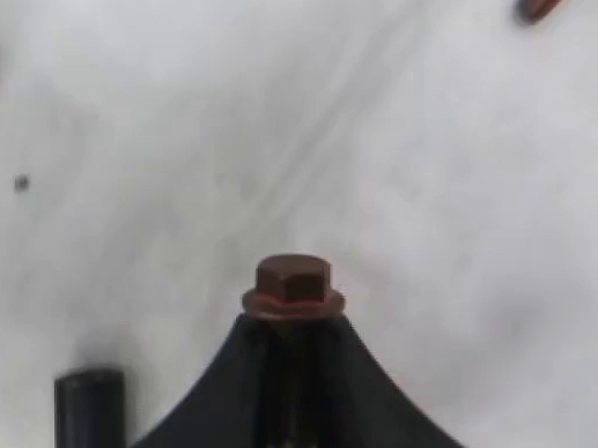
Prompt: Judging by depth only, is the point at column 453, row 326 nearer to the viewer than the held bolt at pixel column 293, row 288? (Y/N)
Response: N.

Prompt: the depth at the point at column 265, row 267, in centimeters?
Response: 10.9 centimeters.

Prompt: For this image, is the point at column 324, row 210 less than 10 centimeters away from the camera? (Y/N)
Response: N.

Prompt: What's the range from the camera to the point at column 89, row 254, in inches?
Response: 6.7 inches.

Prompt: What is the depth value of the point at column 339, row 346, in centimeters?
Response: 10.0 centimeters.

